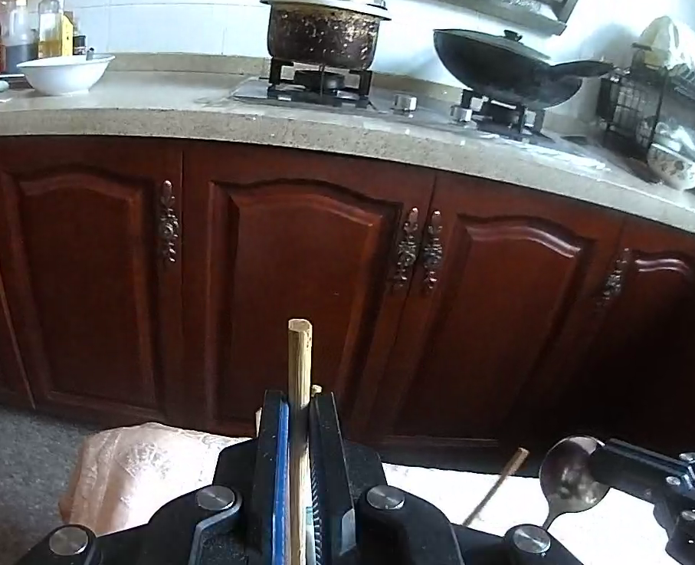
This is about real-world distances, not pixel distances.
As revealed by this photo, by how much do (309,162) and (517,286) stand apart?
44.3 centimetres

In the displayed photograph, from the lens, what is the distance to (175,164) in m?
0.690

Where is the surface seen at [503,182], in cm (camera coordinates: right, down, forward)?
(25.9, -16.5, 73.9)

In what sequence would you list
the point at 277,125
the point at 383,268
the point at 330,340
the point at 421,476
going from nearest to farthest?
the point at 421,476
the point at 277,125
the point at 383,268
the point at 330,340

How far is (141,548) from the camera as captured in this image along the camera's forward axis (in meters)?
0.061

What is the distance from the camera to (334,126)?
0.665 metres

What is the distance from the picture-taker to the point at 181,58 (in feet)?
3.551

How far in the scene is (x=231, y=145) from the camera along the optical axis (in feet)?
2.241

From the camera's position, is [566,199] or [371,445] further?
[371,445]

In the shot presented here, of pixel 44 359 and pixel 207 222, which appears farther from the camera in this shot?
pixel 44 359

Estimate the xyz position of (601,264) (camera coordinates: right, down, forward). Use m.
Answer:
(0.502, -0.039, 0.834)

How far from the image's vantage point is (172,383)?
917 millimetres

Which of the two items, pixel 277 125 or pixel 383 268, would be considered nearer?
pixel 277 125

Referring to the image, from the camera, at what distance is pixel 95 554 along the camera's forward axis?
2.39 inches

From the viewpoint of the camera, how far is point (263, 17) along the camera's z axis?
41.94 inches

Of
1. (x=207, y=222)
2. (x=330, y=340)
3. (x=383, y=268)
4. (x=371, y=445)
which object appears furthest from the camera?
(x=371, y=445)

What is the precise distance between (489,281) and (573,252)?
0.587 ft

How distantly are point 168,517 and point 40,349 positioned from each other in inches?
39.70

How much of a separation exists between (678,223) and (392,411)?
2.386ft

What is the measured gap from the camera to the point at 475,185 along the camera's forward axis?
0.742 metres

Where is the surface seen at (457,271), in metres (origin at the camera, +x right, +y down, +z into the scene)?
(0.196, -0.021, 0.822)

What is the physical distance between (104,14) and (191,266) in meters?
0.826

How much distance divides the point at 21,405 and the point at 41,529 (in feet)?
1.084
